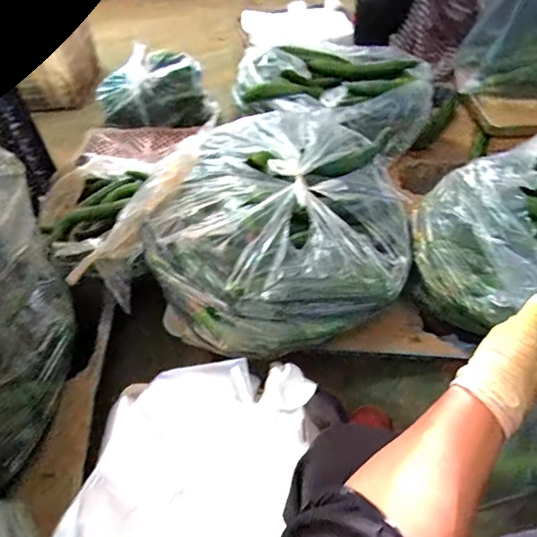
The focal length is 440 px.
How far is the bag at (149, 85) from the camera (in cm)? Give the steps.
Opposite edges: (99, 103), (217, 103)
Actual span ≈ 35.9 cm
Span in the image = 217 - 99 = 118 px
Distance from the camera = focal length * actual span / span in the image = 440 * 35.9 / 118 = 133.9 cm
